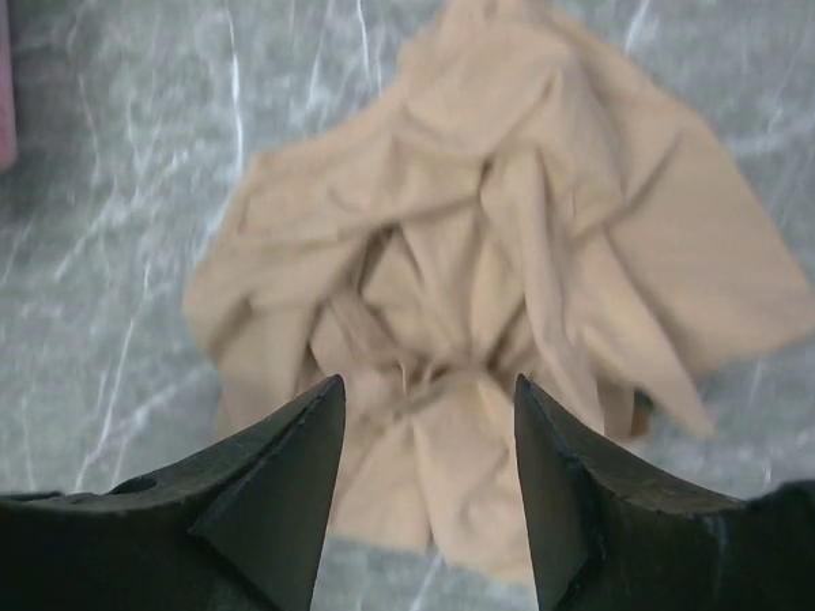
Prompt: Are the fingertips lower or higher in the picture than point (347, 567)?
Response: The fingertips are higher in the picture.

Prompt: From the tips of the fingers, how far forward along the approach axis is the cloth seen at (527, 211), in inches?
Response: Approx. 7.5 inches.

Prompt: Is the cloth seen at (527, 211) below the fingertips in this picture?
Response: No.

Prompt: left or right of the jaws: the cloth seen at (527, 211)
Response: From what I can see, right.

